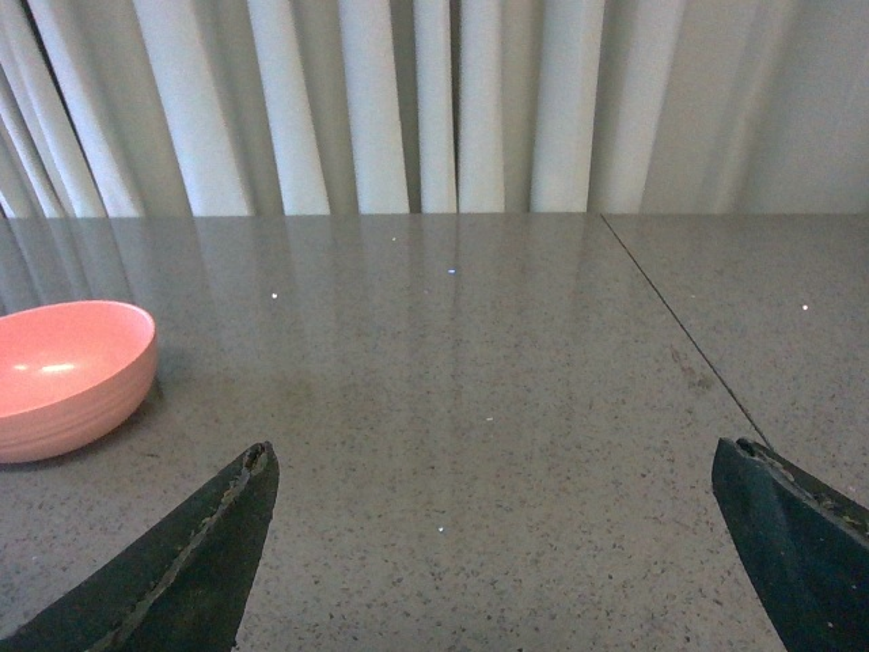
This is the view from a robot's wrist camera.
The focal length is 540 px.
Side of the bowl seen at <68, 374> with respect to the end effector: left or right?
left
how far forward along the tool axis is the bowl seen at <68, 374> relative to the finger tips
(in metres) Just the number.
0.232
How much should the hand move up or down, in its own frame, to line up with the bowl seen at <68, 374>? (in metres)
down by 0.142
